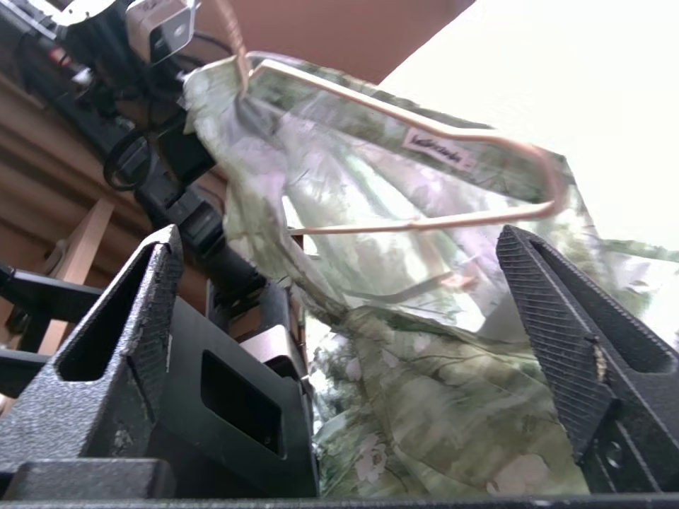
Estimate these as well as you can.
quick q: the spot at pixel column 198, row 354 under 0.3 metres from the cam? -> No.
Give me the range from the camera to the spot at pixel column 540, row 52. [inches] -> 21.8 inches from the camera.
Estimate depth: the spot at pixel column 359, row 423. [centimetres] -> Its depth is about 45.6 centimetres.
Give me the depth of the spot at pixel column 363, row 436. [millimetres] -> The camera is 443 millimetres from the spot at pixel column 363, row 436.
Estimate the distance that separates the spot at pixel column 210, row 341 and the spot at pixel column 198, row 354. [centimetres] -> It's about 3.0 centimetres.
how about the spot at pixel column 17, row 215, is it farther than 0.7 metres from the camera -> Yes.
